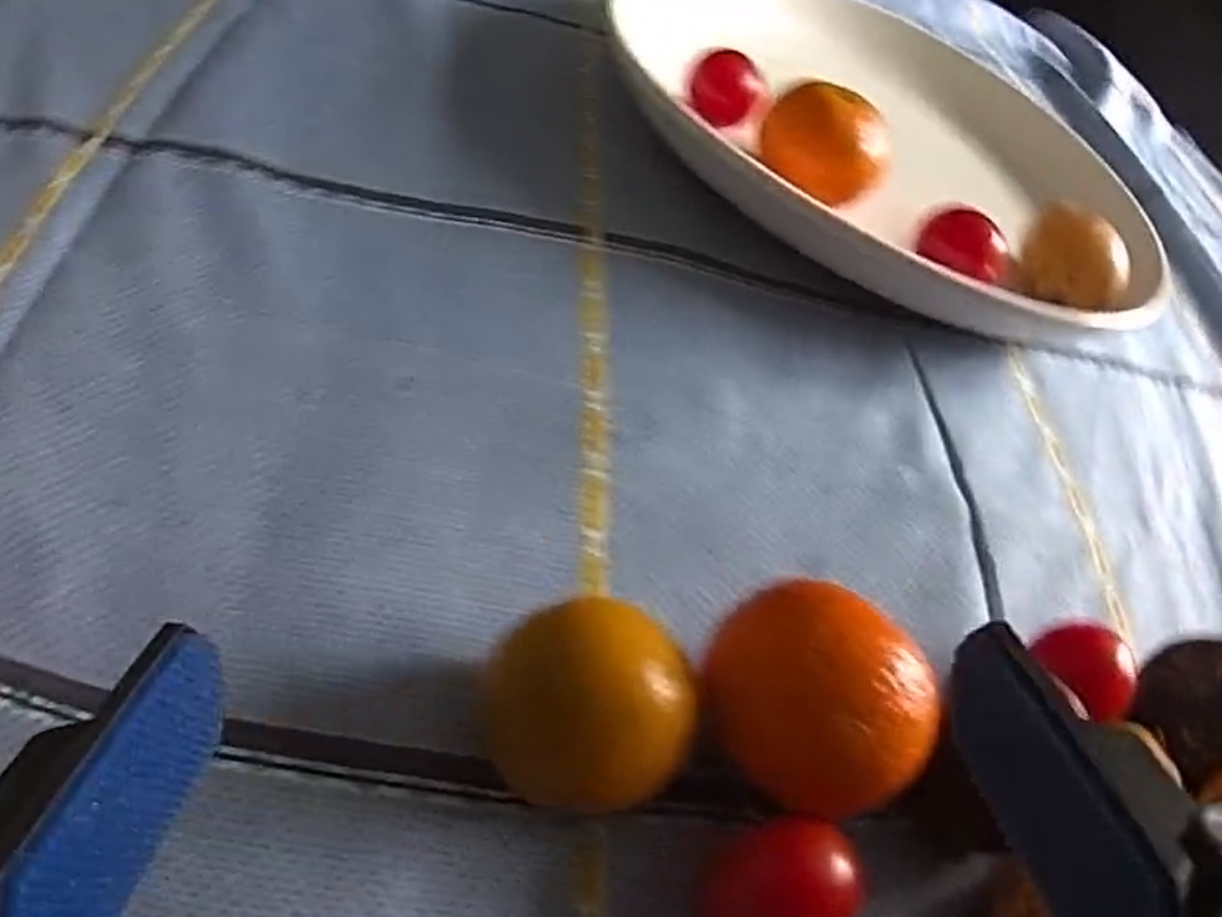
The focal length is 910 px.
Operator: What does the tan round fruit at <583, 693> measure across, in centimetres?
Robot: 3.5
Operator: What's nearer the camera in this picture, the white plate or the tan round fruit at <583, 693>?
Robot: tan round fruit
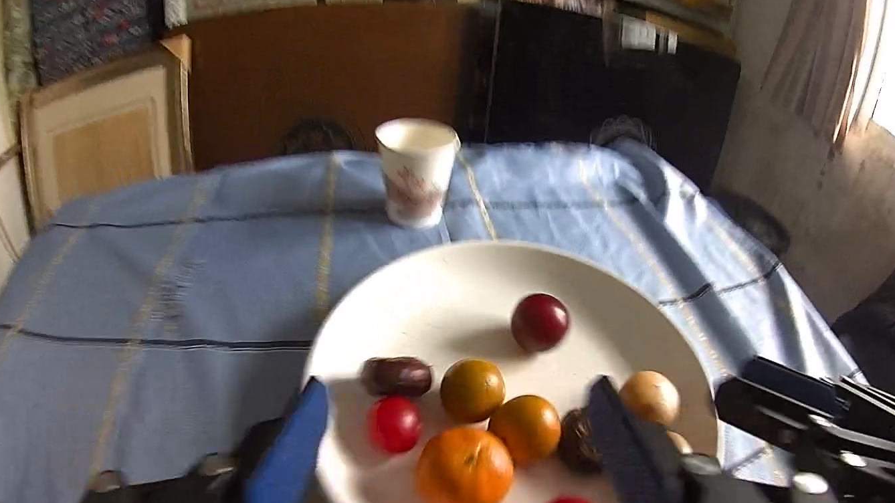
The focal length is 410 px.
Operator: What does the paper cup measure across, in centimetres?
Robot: 6.0
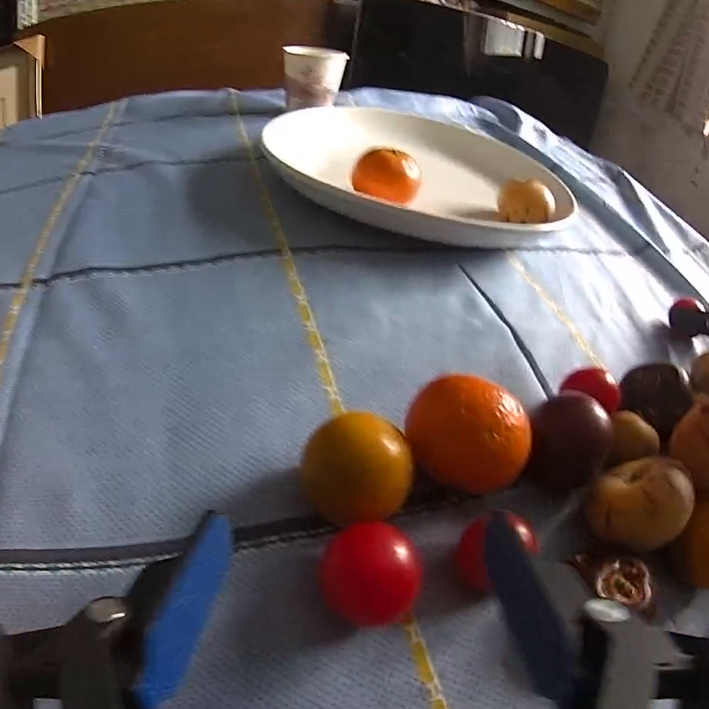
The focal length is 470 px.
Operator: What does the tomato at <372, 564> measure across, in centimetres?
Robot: 2.9
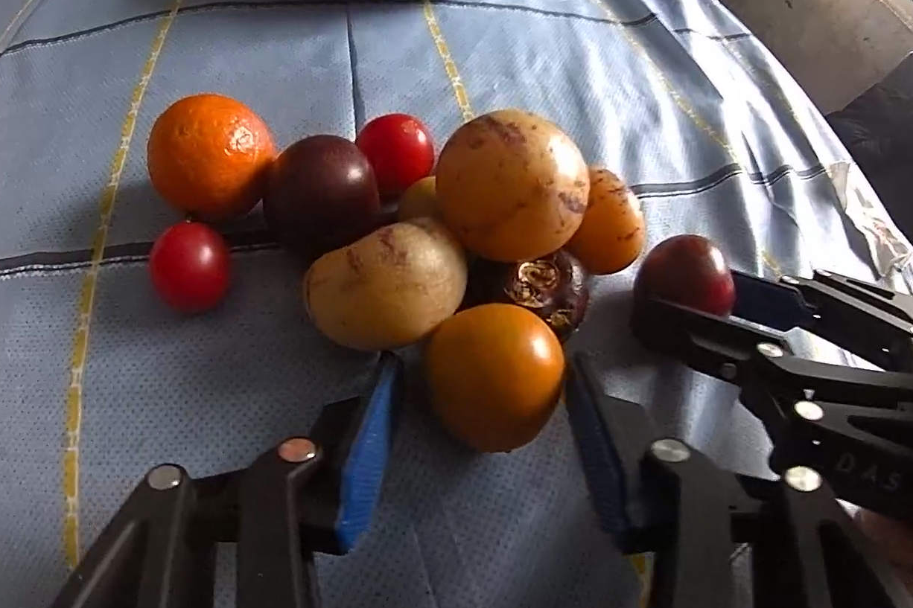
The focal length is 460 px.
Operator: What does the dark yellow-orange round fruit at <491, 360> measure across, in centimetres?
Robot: 3.4
